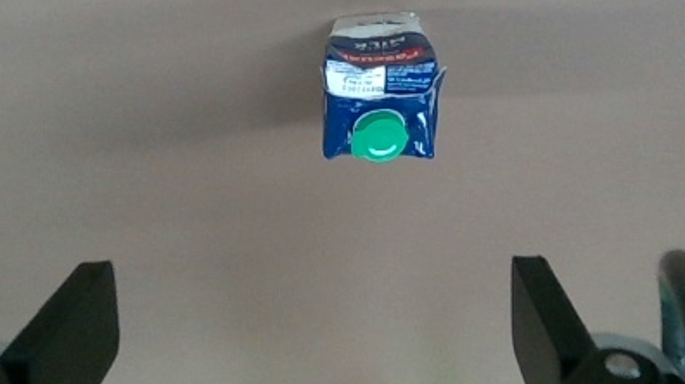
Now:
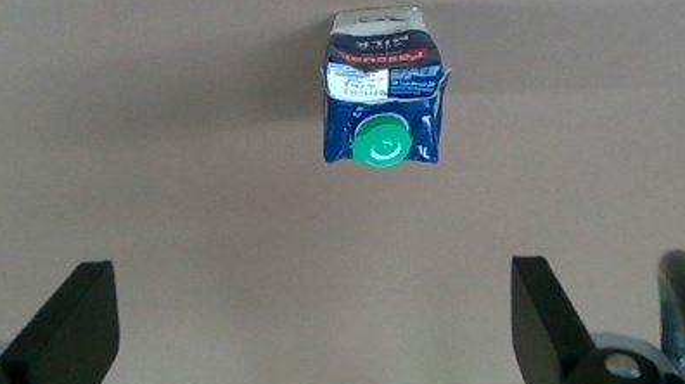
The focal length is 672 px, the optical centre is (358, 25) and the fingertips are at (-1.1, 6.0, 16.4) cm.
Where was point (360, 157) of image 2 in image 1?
[358, 152]
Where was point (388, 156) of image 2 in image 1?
[385, 151]
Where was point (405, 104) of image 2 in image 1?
[401, 100]
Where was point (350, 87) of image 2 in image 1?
[348, 83]
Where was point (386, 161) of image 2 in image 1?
[383, 156]
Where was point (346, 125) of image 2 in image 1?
[345, 121]
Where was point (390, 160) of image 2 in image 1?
[387, 155]
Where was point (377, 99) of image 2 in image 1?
[375, 95]
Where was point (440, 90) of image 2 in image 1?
[435, 87]
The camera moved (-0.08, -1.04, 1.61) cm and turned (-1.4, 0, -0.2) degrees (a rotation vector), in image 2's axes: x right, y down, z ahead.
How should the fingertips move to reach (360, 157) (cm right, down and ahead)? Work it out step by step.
Match in image 1: (358, 152)
Lens distortion: small
Without the rotation = (358, 152) rotated by (1.4, 0, 0.2) degrees = (358, 135)
Shift in y = 135 - 157 = -22 px
Pixels from centre = 135 - 25 = 110 px
Depth = (focal length · move down - pixels from centre · move ahead) / shift = (672 · (-1.04) - 110 · 1.61) / (-22) = (-698.88 - 177.1) / (-22) = -875.98 / (-22) = 39.8 cm
Right of the camera = (x - centre x) · depth / focal length = (360 - 358) · 39.8 / 672 = 0.1 cm
Down from the camera = (y - centre y) · depth / focal length = (157 - 25) · 39.8 / 672 = 7.8 cm
From the fingertips = (right, down, depth) - fingertips = (0.1, 7.8, 39.8) - (-1.1, 6.0, 16.4) = (1.2, 1.8, 23.4) cm
Would closing now pinch that exact spot? no
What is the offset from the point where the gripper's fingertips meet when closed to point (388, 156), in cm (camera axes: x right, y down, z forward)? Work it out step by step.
Match in image 1: (385, 151)
Lens distortion: small
Without the rotation = (385, 151) rotated by (1.4, 0, 0.2) degrees = (384, 134)
Shift in y = 134 - 156 = -22 px
Pixels from centre = 134 - 25 = 109 px
Depth = (focal length · move down - pixels from centre · move ahead) / shift = (672 · (-1.04) - 109 · 1.61) / (-22) = (-698.88 - 175.49) / (-22) = -874.37 / (-22) = 39.7 cm
Right of the camera = (x - centre x) · depth / focal length = (388 - 358) · 39.7 / 672 = 1.8 cm
Down from the camera = (y - centre y) · depth / focal length = (156 - 25) · 39.7 / 672 = 7.7 cm
From the fingertips = (right, down, depth) - fingertips = (1.8, 7.7, 39.7) - (-1.1, 6.0, 16.4) = (2.9, 1.7, 23.3) cm
Would closing now pinch that exact spot? no
